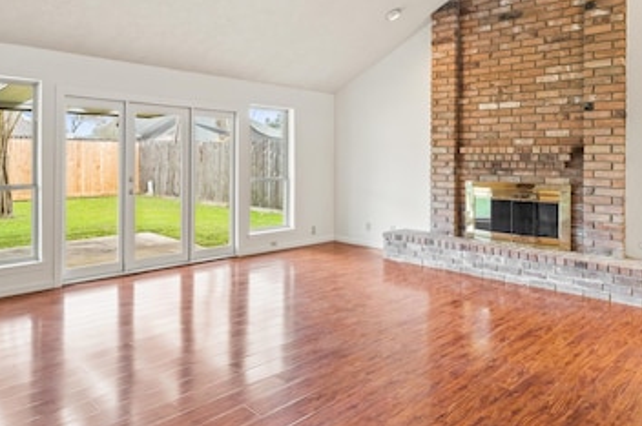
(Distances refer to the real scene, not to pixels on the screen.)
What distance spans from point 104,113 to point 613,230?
5.12 metres

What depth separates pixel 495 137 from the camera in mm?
6150

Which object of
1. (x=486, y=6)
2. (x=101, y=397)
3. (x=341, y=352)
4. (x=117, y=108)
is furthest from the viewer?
(x=486, y=6)

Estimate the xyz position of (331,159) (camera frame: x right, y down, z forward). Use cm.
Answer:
(10, -83, 766)

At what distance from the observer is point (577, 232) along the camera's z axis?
5.66 m

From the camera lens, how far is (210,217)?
20.2 feet

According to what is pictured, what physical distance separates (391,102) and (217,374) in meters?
4.89

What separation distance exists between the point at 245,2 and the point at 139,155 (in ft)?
6.44

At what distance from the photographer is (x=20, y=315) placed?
3.85 metres

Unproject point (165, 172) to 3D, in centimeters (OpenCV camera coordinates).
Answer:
(-177, -47, 554)

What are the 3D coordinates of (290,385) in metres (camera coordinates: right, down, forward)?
(-0.19, 0.94, 2.96)

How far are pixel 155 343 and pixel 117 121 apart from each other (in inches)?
105

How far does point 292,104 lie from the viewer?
6.96 meters

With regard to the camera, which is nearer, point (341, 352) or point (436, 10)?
point (341, 352)

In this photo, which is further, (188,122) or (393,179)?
(393,179)

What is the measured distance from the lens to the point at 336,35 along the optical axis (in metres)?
5.93

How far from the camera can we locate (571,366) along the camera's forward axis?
11.4 feet

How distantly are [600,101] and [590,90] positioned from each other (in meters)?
0.15

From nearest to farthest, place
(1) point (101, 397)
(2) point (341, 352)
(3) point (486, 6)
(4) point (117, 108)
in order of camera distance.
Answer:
(1) point (101, 397)
(2) point (341, 352)
(4) point (117, 108)
(3) point (486, 6)

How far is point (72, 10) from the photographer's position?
3.94m

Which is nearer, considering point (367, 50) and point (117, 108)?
point (117, 108)

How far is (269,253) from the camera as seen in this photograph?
664 centimetres

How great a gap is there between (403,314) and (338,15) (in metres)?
3.23
